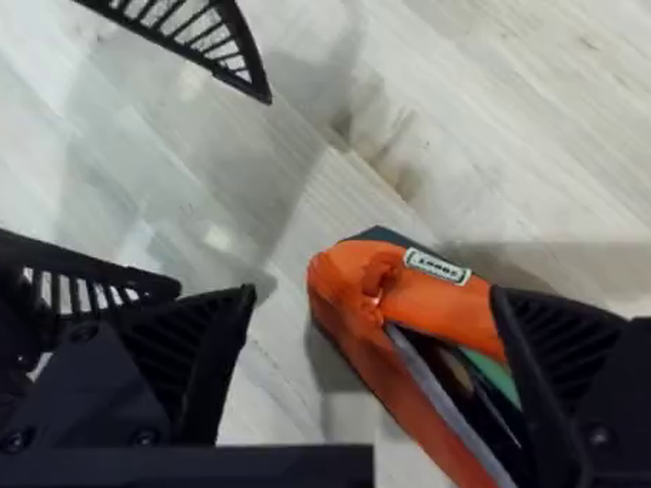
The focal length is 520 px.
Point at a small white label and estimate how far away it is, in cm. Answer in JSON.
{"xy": [422, 262], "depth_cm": 29.4}
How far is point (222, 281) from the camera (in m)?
0.361
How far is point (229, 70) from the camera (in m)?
0.218
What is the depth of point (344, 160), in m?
0.347
